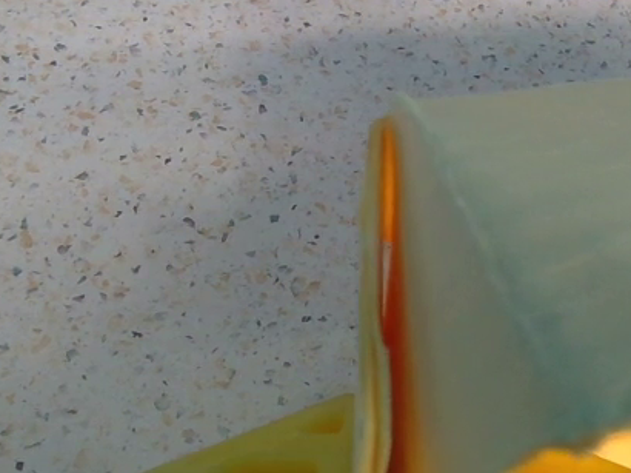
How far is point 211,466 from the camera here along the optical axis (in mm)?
70

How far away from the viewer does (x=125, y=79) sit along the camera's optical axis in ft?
0.674

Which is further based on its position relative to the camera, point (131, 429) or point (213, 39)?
point (213, 39)

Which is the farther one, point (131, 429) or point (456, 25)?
point (456, 25)

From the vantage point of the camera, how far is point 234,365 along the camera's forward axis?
0.174 m

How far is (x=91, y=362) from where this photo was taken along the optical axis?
17.2cm

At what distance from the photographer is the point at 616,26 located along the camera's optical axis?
0.761 feet

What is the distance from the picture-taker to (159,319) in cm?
17.7

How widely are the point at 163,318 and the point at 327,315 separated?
0.153ft

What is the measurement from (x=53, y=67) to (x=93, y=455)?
12.3cm

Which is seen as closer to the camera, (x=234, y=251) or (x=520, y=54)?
(x=234, y=251)

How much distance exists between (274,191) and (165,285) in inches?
1.72

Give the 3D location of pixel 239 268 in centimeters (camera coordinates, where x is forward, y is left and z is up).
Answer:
(18.4, 2.2, -0.9)

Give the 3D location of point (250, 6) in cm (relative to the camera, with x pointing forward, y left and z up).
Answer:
(22.1, 2.4, 8.5)

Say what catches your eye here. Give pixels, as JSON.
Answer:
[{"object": "paper box", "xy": [630, 251]}]

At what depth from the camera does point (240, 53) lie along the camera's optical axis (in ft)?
0.697

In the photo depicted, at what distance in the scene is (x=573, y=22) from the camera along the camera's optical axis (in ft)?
0.757
